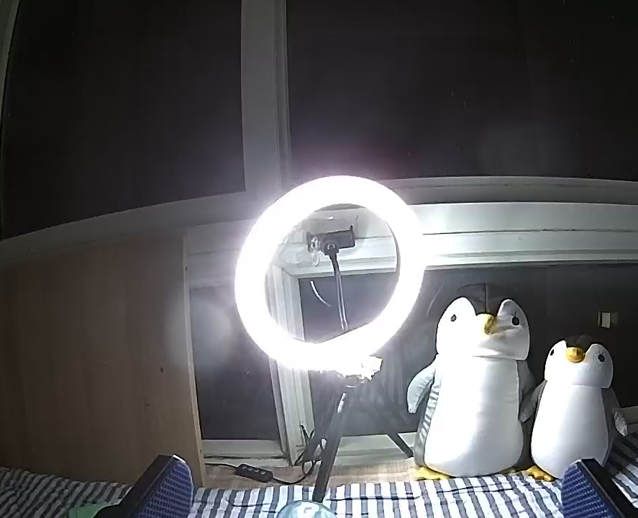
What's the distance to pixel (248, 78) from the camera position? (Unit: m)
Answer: 0.700 metres
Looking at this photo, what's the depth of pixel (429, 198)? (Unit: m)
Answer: 0.706 metres
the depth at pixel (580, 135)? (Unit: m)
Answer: 0.684 metres
